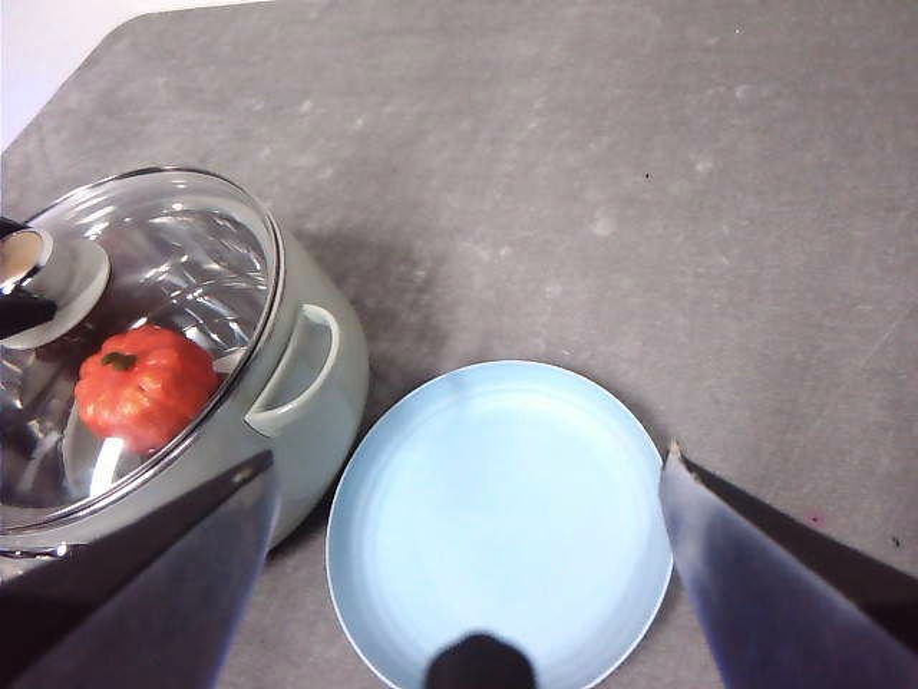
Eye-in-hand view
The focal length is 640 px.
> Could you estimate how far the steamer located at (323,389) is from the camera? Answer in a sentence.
Relative to the camera, the steamer located at (323,389) sits at a depth of 12.8 inches.
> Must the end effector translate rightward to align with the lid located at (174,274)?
No
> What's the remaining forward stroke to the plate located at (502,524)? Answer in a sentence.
In the gripper's forward direction, the gap from the tips to the plate located at (502,524) measures 7.9 inches.
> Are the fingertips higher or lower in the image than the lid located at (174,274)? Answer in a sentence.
In the image, the fingertips appear lower than the lid located at (174,274).
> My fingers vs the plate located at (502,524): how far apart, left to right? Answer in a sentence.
Compared with the fingertips, the plate located at (502,524) sits off to the side by 0.8 inches to the right.
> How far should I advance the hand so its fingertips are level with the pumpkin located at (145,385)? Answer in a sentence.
The forward distance from the fingertips along the approach axis to the pumpkin located at (145,385) is 9.0 inches.
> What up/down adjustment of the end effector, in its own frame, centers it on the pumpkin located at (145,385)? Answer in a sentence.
The gripper's vertical error to the pumpkin located at (145,385), expressed in its own frame, is 3.4 inches down.
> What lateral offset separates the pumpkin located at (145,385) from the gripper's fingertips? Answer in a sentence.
The horizontal offset in the image from the tool tip to the pumpkin located at (145,385) is 7.4 inches to the left.
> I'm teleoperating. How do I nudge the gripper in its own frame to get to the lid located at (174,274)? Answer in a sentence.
Using the gripper's own axes, the move from the fingertips to the lid located at (174,274) is 8.1 inches to the left, 1.9 inches down and 12.9 inches forward.
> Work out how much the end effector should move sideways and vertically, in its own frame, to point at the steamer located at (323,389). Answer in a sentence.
The alignment correction needed for the steamer located at (323,389) in the end effector's frame is 2.9 inches to the left and 2.6 inches down.
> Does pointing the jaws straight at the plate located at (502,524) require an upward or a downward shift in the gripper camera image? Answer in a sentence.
Judging by the wrist camera, the tool tip reaches alignment with the plate located at (502,524) by moving down.
